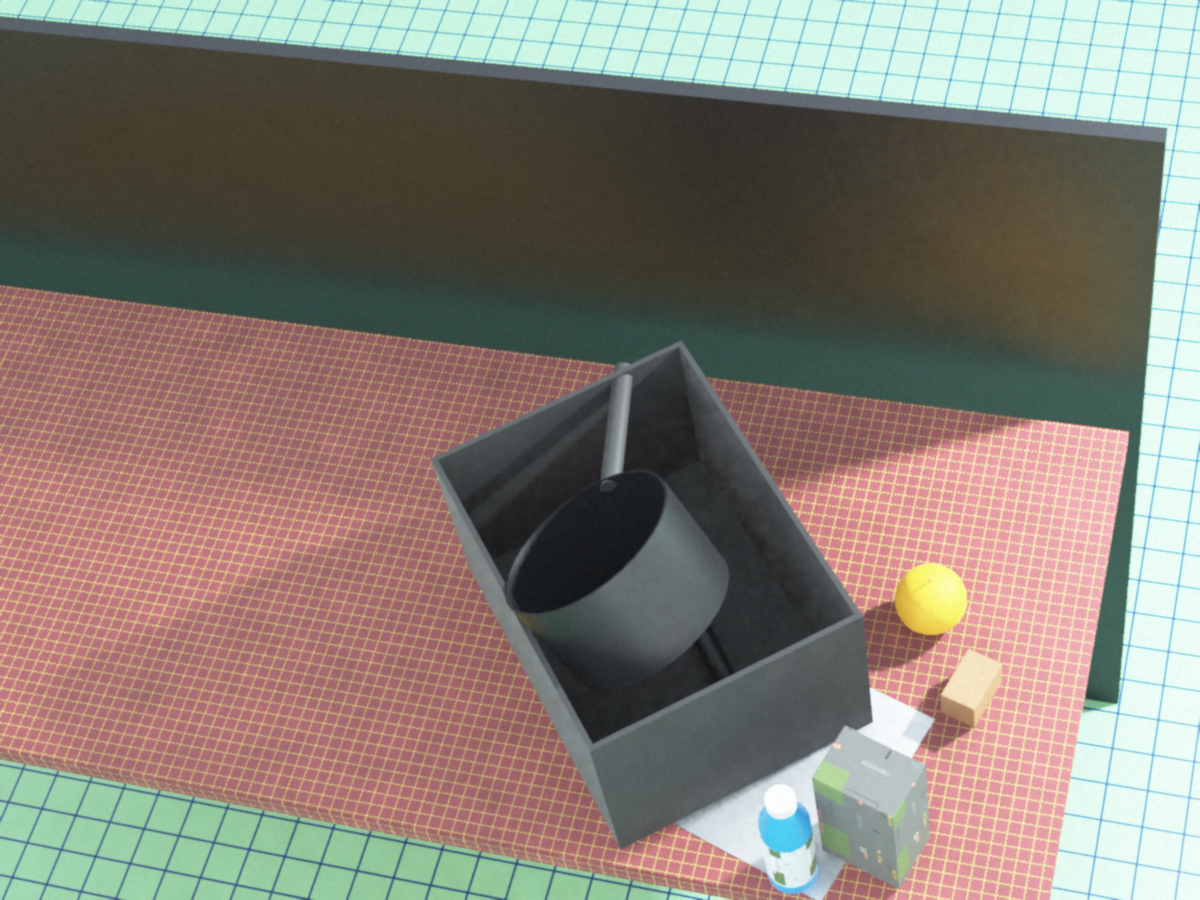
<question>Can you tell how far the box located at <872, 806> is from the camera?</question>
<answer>2.19 meters</answer>
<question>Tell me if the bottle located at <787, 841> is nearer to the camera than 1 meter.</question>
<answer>no</answer>
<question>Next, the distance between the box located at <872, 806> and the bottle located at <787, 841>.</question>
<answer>0.10 meters</answer>
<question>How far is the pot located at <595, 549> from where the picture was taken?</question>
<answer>2.41 meters</answer>
